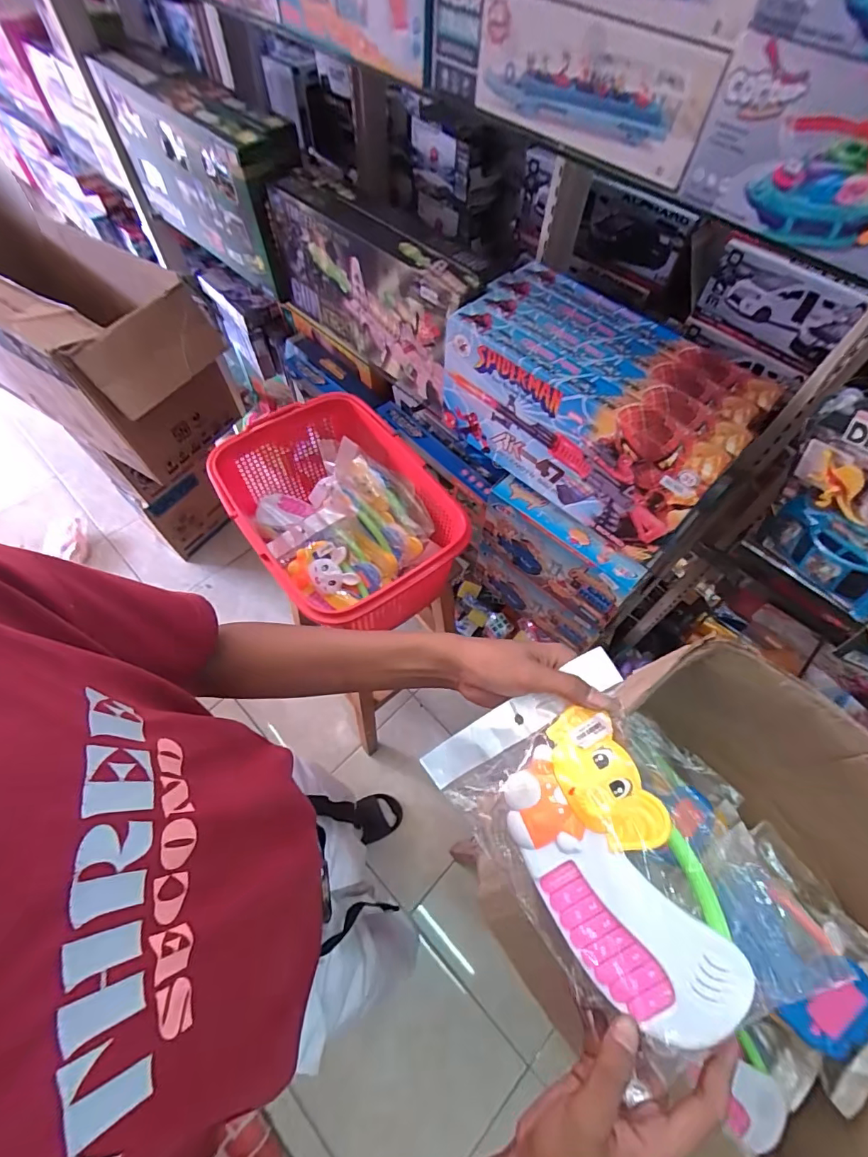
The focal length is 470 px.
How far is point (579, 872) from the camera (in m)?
0.31
